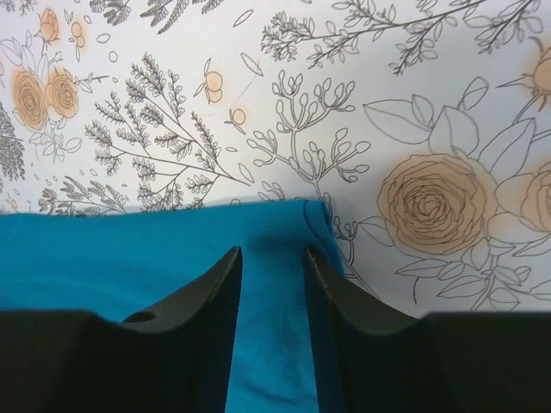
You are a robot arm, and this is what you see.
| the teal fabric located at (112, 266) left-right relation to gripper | Left. |
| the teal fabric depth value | 0.229 m. |
